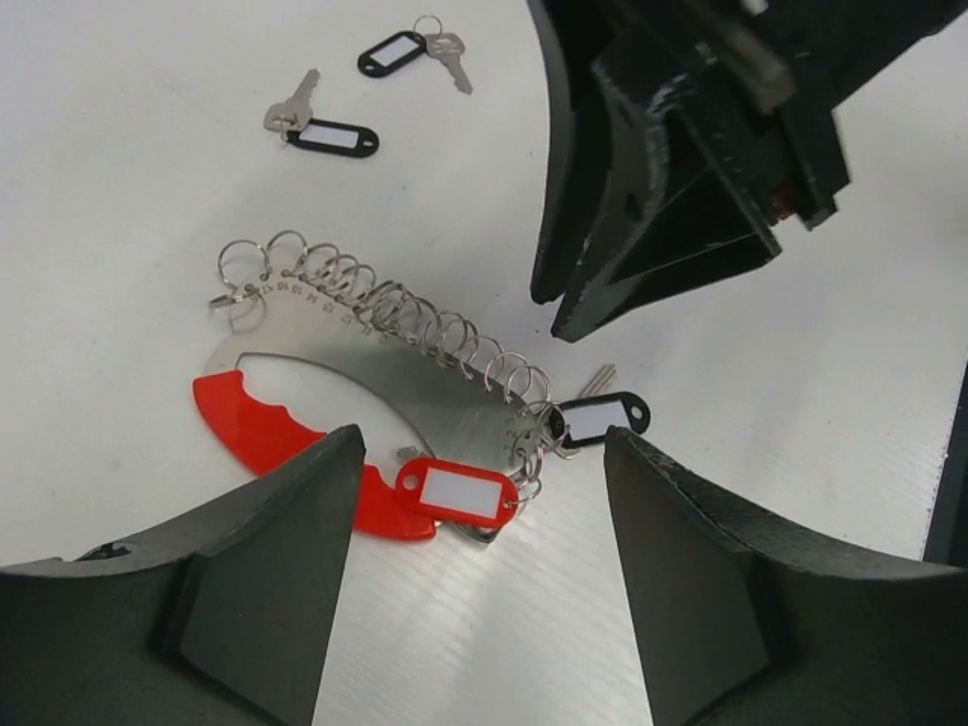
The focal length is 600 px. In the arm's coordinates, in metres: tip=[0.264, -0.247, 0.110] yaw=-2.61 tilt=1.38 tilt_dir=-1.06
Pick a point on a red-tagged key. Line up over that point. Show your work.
Red-tagged key: pixel (442, 490)
Going straight down, the gripper lands at: (449, 529)
Offset right in the image ~ -0.004 m
Offset up in the image ~ 0.013 m
Image right, in the arm's axes = (cos(yaw), sin(yaw)) = (cos(-2.61), sin(-2.61)) = (-0.862, -0.507)
Image up, in the arm's axes = (-sin(yaw), cos(yaw)) = (0.507, -0.862)
Move = offset right * image right + offset up * image up = -0.004 * (-0.862, -0.507) + 0.013 * (0.507, -0.862) = (0.010, -0.009) m
New position = tip + move = (0.264, -0.247) + (0.010, -0.009) = (0.274, -0.256) m
Distance to move = sqrt(0.010**2 + (-0.009)**2) = 0.013 m
Lined up to begin with (within 0.02 m)? 0.013 < 0.02, so yes
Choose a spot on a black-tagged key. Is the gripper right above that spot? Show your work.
Black-tagged key: pixel (404, 46)
Going straight down, the gripper lands at: (449, 529)
Offset right in the image ~ -0.037 m
Offset up in the image ~ 0.284 m
Image right, in the arm's axes = (cos(yaw), sin(yaw)) = (cos(-2.61), sin(-2.61)) = (-0.862, -0.507)
Image up, in the arm's axes = (-sin(yaw), cos(yaw)) = (0.507, -0.862)
Move = offset right * image right + offset up * image up = -0.037 * (-0.862, -0.507) + 0.284 * (0.507, -0.862) = (0.176, -0.226) m
New position = tip + move = (0.264, -0.247) + (0.176, -0.226) = (0.440, -0.473) m
Distance to move = sqrt(0.176**2 + (-0.226)**2) = 0.286 m
Lined up (within 0.02 m)? 0.286 >= 0.02, so no
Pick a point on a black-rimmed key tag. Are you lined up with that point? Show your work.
Black-rimmed key tag: pixel (590, 416)
Going straight down, the gripper lands at: (449, 529)
Offset right in the image ~ 0.061 m
Offset up in the image ~ 0.052 m
Image right, in the arm's axes = (cos(yaw), sin(yaw)) = (cos(-2.61), sin(-2.61)) = (-0.862, -0.507)
Image up, in the arm's axes = (-sin(yaw), cos(yaw)) = (0.507, -0.862)
Move = offset right * image right + offset up * image up = 0.061 * (-0.862, -0.507) + 0.052 * (0.507, -0.862) = (-0.026, -0.076) m
New position = tip + move = (0.264, -0.247) + (-0.026, -0.076) = (0.238, -0.323) m
Distance to move = sqrt((-0.026)**2 + (-0.076)**2) = 0.080 m
Lined up (within 0.02 m)? 0.080 >= 0.02, so no
